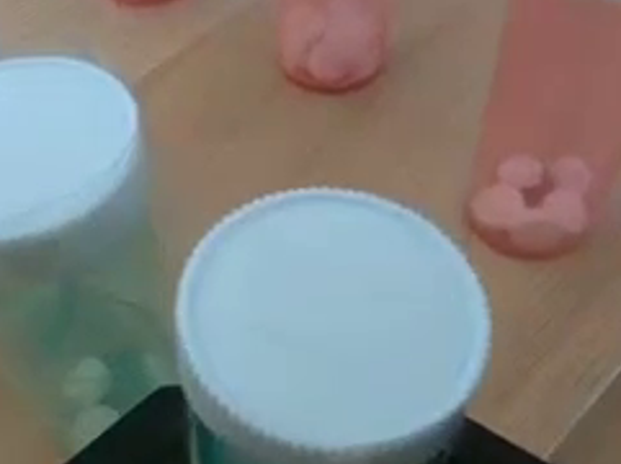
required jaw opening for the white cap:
26 mm
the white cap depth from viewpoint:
71 mm
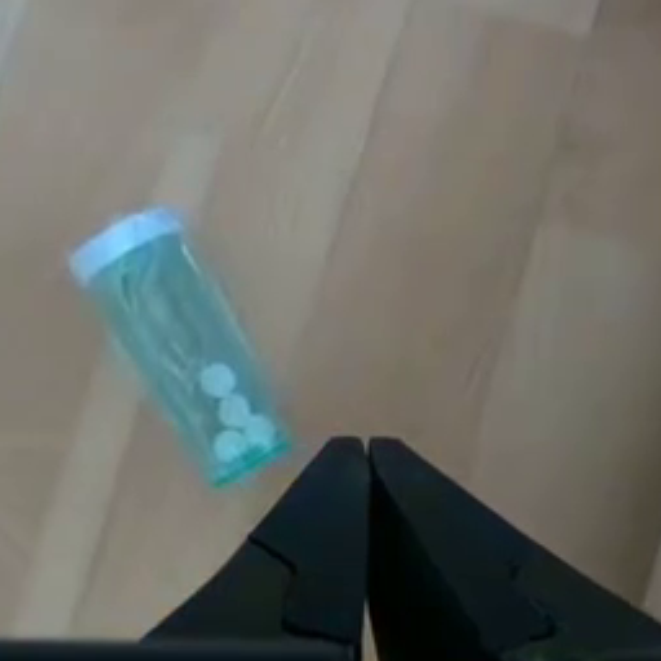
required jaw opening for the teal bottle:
27 mm
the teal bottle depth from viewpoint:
199 mm
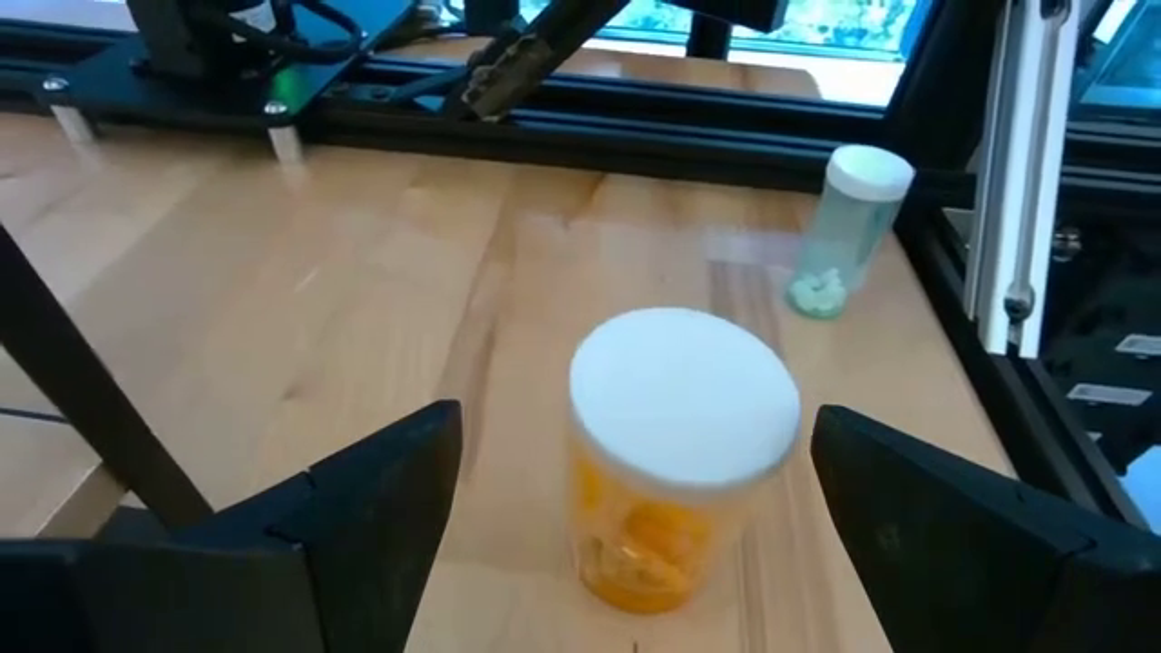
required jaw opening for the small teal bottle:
25 mm
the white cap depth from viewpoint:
114 mm
